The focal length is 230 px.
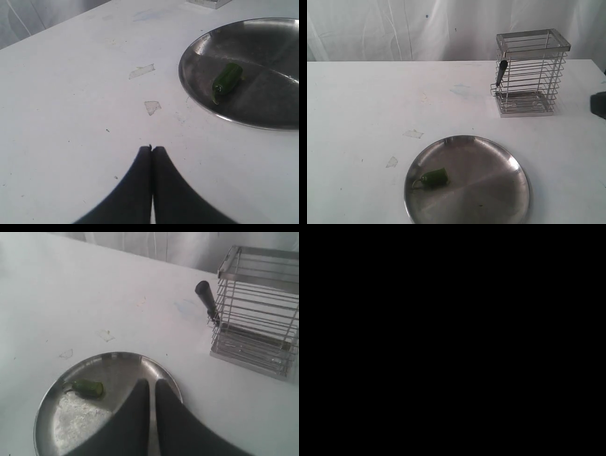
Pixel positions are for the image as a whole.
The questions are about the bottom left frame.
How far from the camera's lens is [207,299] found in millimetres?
382

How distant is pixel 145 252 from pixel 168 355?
56.6 cm

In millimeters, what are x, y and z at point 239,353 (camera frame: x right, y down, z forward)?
(204, 46, 526)

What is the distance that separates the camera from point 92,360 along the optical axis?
0.509 meters

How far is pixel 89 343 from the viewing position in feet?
1.859

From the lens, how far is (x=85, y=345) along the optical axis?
22.16 inches

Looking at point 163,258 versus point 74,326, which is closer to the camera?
point 74,326

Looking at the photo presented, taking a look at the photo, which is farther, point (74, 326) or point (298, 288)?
point (74, 326)

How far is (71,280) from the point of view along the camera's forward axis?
78.1cm

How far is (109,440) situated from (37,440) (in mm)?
391

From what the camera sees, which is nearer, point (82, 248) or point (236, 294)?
point (236, 294)

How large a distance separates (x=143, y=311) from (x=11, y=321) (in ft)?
1.181

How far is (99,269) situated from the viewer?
0.833 metres

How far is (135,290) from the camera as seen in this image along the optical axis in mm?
733

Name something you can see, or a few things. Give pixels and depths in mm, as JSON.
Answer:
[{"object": "holder", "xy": [261, 310], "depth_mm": 627}, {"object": "plate", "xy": [52, 406], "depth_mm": 432}, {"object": "vegetable", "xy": [87, 389], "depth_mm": 450}, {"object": "knife", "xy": [207, 299], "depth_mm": 384}]

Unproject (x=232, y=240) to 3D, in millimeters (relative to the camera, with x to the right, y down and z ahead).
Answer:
(265, -294, 734)

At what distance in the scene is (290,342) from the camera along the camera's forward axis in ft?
1.758

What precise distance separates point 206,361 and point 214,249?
0.444 m
